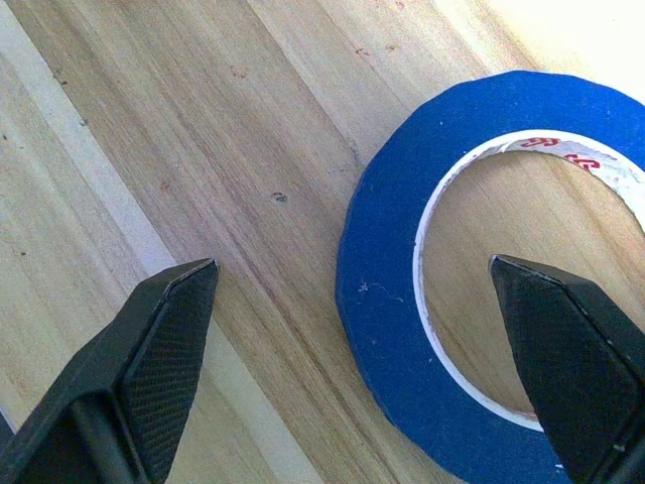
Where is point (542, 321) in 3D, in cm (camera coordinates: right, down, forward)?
(4.6, 1.6, 7.9)

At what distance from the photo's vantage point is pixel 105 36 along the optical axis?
11.5 cm

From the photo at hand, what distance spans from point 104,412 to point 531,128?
0.126 metres

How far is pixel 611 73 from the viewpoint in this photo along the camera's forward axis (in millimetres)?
133

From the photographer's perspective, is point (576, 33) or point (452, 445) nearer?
point (452, 445)

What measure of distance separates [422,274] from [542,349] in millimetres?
37

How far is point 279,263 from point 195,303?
29 mm

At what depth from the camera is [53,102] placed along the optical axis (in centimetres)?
11.1

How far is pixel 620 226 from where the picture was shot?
0.124m

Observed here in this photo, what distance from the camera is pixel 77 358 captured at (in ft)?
0.204

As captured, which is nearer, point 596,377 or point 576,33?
point 596,377

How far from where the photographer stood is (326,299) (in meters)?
0.107

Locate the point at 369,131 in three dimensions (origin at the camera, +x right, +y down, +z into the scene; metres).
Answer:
(0.016, -0.033, 0.120)

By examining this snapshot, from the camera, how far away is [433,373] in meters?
0.097

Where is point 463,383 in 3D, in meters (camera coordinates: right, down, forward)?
(0.036, 0.035, 0.098)

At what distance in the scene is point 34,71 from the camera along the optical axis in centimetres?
11.2

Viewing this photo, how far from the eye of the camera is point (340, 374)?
0.104 m

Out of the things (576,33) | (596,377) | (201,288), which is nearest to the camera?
(596,377)

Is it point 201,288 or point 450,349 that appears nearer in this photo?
point 201,288

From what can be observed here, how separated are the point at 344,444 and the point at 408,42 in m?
0.122

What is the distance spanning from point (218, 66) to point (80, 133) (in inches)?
1.72

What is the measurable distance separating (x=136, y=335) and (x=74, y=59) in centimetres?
9.3

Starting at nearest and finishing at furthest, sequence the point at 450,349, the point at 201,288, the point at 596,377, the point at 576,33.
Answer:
1. the point at 596,377
2. the point at 201,288
3. the point at 450,349
4. the point at 576,33
